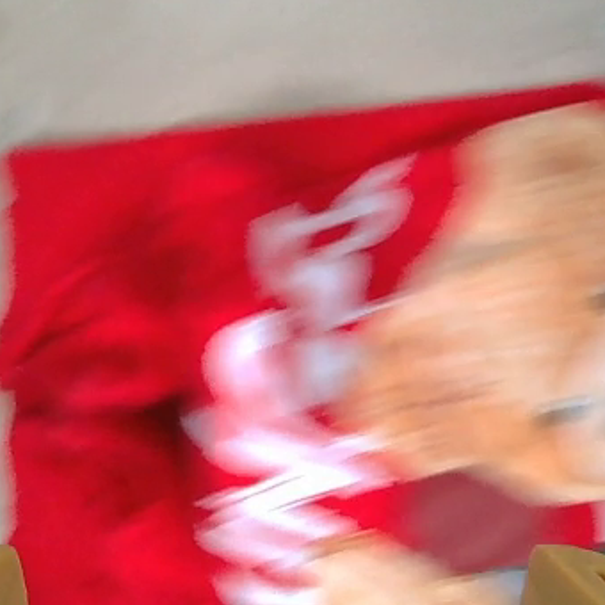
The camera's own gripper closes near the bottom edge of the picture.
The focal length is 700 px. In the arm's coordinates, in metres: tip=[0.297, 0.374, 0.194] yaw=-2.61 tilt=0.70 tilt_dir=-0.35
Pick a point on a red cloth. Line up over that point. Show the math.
Red cloth: pixel (132, 228)
Going straight down, the gripper lands at: (485, 459)
Error right in the image: about -0.159 m
Error up in the image: about 0.090 m
Image right, in the arm's axes = (cos(yaw), sin(yaw)) = (cos(-2.61), sin(-2.61)) = (-0.862, -0.507)
Image up, in the arm's axes = (-sin(yaw), cos(yaw)) = (0.507, -0.862)
Move = error right * image right + error up * image up = -0.159 * (-0.862, -0.507) + 0.090 * (0.507, -0.862) = (0.183, 0.003) m
New position = tip + move = (0.297, 0.374) + (0.183, 0.003) = (0.480, 0.377) m
Length of the move = sqrt(0.183^2 + 0.003^2) = 0.183 m
Lined up to begin with (within 0.02 m)? 0.183 >= 0.02, so no
